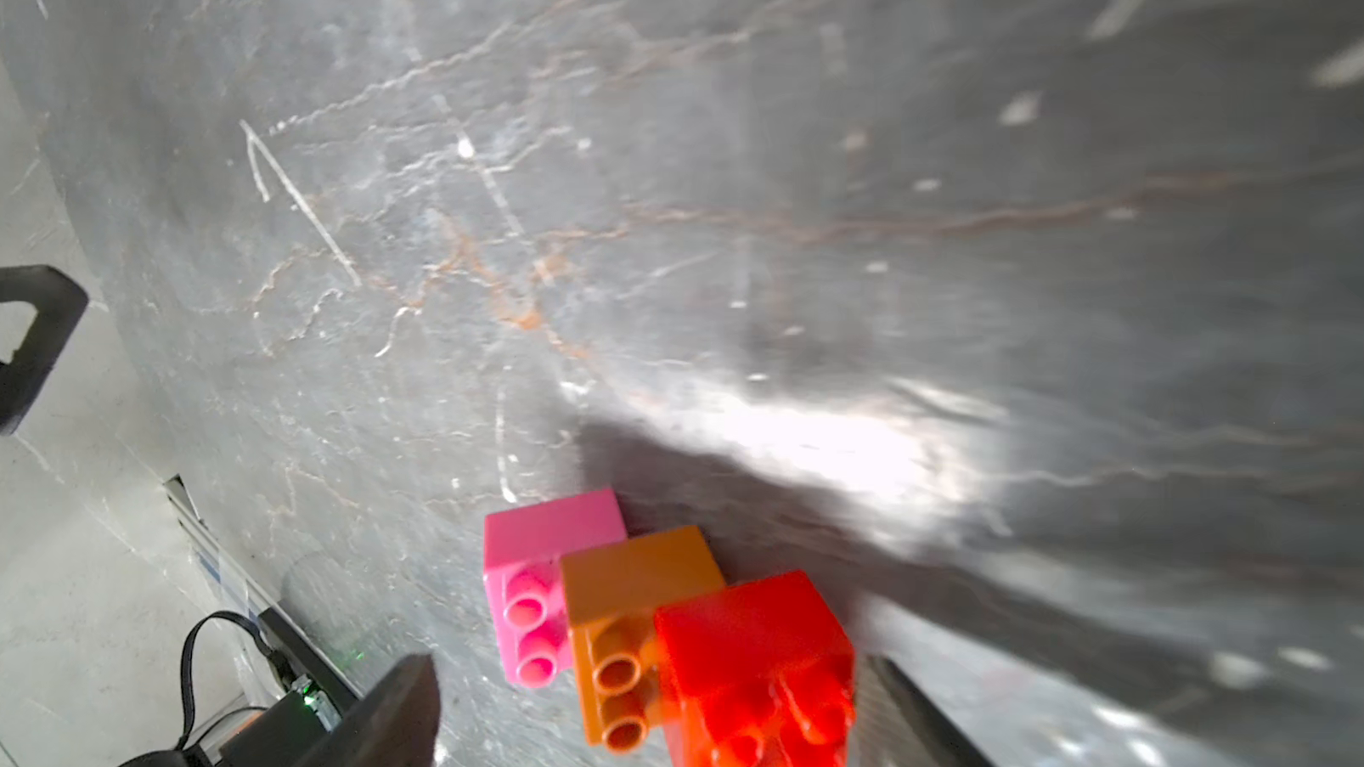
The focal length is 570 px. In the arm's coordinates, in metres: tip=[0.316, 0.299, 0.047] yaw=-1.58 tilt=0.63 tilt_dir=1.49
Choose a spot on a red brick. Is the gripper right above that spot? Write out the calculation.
Red brick: at (752, 640)
Where the gripper would land: (684, 647)
Offset right in the image: about 0.009 m
Offset up in the image: about 0.002 m
Image right, in the arm's axes = (cos(yaw), sin(yaw)) = (cos(-1.58), sin(-1.58)) = (-0.009, -1.000)
Image up, in the arm's axes = (-sin(yaw), cos(yaw)) = (1.000, -0.009)
Move = offset right * image right + offset up * image up = 0.009 * (-0.009, -1.000) + 0.002 * (1.000, -0.009) = (0.002, -0.009) m
Target = tip + move = (0.316, 0.299) + (0.002, -0.009) = (0.318, 0.290) m
Length of the move = sqrt(0.002^2 + (-0.009)^2) = 0.009 m
Lined up (within 0.02 m)? 0.009 < 0.02, so yes
